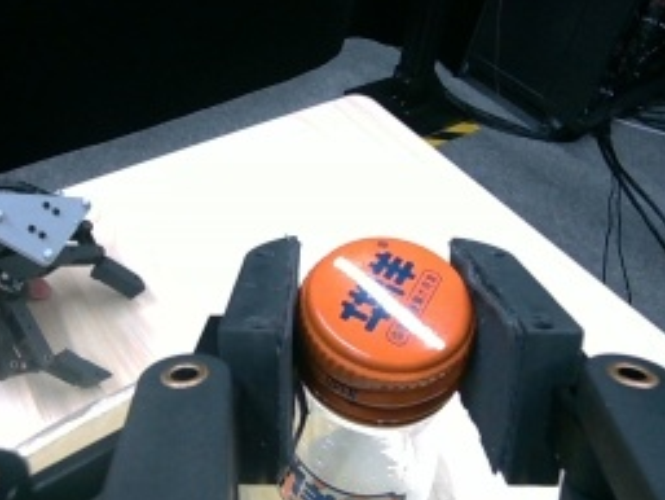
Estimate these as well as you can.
how wide the orange cap seen at <384, 299> is?
[A] 2.5 cm
[B] 12.1 cm
[C] 5.5 cm
A
How far does the camera sit from the orange cap seen at <384, 299>?
[A] 32.4 cm
[B] 4.5 cm
[C] 8.6 cm
[D] 16.7 cm
C
